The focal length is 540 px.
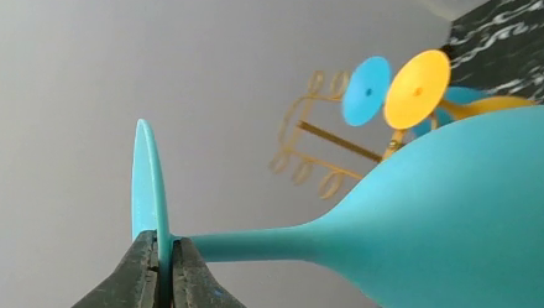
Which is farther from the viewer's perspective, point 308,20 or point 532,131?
point 308,20

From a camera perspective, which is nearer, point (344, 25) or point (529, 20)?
point (529, 20)

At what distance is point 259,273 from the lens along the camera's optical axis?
2.853ft

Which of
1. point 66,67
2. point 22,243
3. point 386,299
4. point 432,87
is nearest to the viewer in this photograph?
point 386,299

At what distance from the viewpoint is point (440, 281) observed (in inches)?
6.12

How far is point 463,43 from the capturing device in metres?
1.113

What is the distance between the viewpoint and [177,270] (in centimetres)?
11.1

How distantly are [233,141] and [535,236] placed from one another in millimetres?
765

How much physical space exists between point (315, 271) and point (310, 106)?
0.943 ft

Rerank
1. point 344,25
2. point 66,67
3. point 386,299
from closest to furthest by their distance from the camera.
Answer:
point 386,299
point 66,67
point 344,25

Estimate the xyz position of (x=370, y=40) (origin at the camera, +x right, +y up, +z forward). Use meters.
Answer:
(0.180, 0.215, 1.080)

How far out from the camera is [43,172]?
2.463 feet

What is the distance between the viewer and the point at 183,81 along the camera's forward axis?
0.885m

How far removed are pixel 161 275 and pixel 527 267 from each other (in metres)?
0.097

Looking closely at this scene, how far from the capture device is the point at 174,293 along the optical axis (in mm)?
104

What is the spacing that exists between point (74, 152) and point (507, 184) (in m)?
0.720

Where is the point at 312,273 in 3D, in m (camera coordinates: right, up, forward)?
(0.064, -0.202, 0.914)

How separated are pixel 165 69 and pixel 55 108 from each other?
0.193 m

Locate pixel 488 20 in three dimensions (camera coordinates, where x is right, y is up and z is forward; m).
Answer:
(0.388, 0.242, 1.075)

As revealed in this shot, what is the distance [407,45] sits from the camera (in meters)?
1.119

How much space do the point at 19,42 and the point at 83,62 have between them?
101 millimetres

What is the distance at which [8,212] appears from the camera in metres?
0.715

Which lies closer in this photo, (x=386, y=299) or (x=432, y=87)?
(x=386, y=299)
